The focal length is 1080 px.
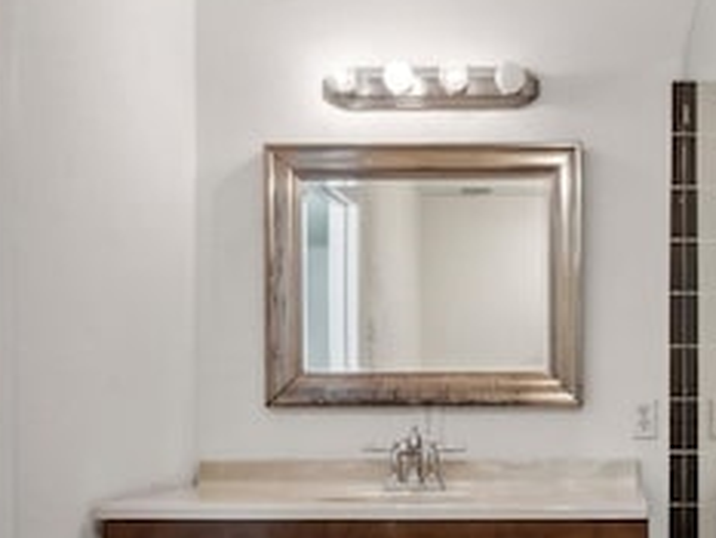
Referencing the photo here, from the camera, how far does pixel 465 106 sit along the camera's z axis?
311 centimetres

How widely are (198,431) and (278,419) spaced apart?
22cm

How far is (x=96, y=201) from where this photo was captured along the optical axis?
2.66m

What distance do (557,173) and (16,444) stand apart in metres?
1.56

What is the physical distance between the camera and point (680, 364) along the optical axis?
9.51 ft

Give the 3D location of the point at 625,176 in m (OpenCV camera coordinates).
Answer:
(0.75, -0.26, 3.03)

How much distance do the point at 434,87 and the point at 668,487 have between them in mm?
1288

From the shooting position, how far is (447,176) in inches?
122

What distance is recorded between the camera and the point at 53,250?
2.45 metres

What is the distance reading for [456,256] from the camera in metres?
3.08

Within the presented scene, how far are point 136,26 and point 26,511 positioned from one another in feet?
4.12

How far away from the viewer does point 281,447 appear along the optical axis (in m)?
3.14

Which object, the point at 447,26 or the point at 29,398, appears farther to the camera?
the point at 447,26

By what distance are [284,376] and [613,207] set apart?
1041mm

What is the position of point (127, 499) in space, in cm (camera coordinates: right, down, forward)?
(-52, 54, 261)

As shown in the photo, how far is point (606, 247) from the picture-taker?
3014 mm

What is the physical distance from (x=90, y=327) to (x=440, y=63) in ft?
4.02

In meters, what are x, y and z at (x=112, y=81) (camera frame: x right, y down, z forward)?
(-0.54, -0.42, 2.78)

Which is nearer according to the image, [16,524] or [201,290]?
[16,524]

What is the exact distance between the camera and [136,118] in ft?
9.53
